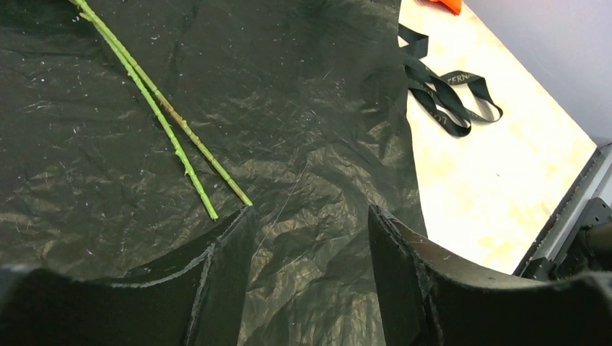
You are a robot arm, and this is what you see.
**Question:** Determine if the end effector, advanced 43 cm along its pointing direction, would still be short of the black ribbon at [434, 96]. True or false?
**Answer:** false

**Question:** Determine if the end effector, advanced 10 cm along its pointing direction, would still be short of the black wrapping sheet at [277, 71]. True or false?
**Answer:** true

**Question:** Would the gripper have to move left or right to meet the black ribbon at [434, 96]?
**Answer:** right

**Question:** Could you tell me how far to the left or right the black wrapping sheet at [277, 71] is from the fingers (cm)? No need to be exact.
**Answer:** 4 left

